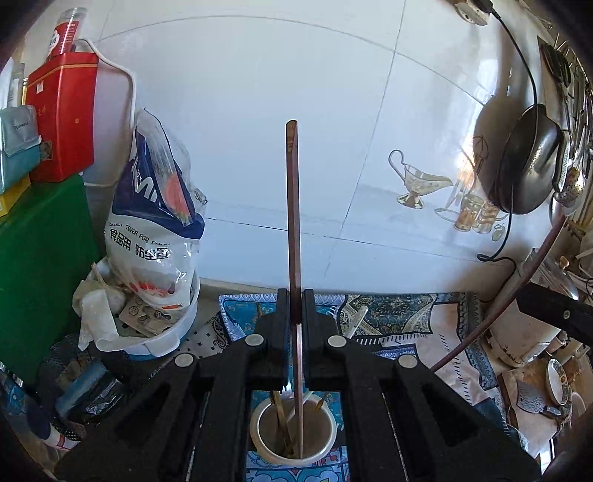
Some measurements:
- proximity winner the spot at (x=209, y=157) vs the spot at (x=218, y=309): the spot at (x=209, y=157)
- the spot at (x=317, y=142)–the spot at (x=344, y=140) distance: 36 mm
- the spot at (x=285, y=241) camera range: 355 mm
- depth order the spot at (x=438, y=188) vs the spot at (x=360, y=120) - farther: the spot at (x=438, y=188)
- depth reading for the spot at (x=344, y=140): 271 mm
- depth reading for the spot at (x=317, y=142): 272 mm
